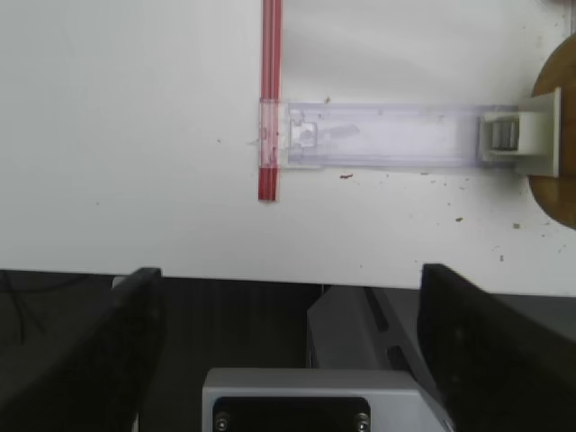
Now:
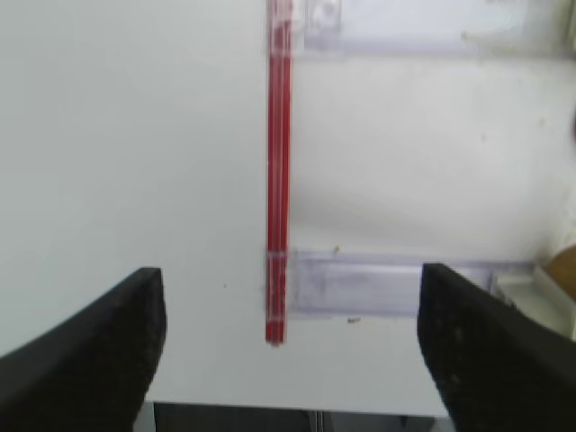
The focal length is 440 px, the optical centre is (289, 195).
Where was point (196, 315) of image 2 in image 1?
[190, 172]
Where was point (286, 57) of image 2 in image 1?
out of view
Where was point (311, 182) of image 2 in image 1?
[303, 27]
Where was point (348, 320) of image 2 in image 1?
[341, 177]
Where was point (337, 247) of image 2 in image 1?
[327, 98]
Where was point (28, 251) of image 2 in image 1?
[34, 103]
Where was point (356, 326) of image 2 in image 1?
[349, 182]
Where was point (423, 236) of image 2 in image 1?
[409, 80]
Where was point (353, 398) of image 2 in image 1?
[348, 270]
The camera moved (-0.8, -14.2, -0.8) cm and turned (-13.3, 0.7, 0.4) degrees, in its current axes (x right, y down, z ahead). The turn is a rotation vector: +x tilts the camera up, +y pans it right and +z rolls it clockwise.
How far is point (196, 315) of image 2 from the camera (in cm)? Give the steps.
Match in image 1: (190, 172)
Lens distortion: small
With the camera's turn undone = (190, 172) rotated by (13.3, -0.7, -0.4) degrees = (180, 67)
Disparity in y = 67 − 315 = -248 px
Pixels from centre = 67 − 195 = -128 px
Depth = (focal length × move down − pixels from centre × move ahead) / disparity = (440 × (-14.2) − (-128) × (-0.8)) / (-248) = (-6248 − 102.4) / (-248) = -6350.4 / (-248) = 25.6 cm
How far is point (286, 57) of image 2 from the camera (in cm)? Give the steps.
Match in image 1: out of view, so can't triangulate
Depth by eye ≈ 20.8 cm
